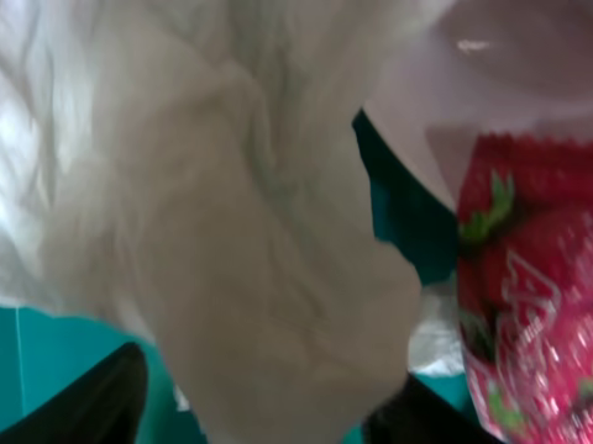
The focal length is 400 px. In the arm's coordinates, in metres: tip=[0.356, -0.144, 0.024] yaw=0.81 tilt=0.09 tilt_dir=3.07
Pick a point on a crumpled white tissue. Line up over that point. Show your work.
Crumpled white tissue: at (226, 247)
Where the gripper would land: (249, 365)
Error right in the image: about -0.005 m
Error up in the image: about 0.028 m
Image right, in the arm's axes = (cos(yaw), sin(yaw)) = (cos(0.81), sin(0.81)) = (0.689, 0.724)
Image up, in the arm's axes = (-sin(yaw), cos(yaw)) = (-0.724, 0.689)
Move = error right * image right + error up * image up = -0.005 * (0.689, 0.724) + 0.028 * (-0.724, 0.689) = (-0.024, 0.016) m
Goal = tip + move = (0.356, -0.144) + (-0.024, 0.016) = (0.332, -0.128) m
Length of the move = sqrt((-0.024)^2 + 0.016^2) = 0.029 m
Lined up to begin with (within 0.02 m)? 0.029 >= 0.02, so no
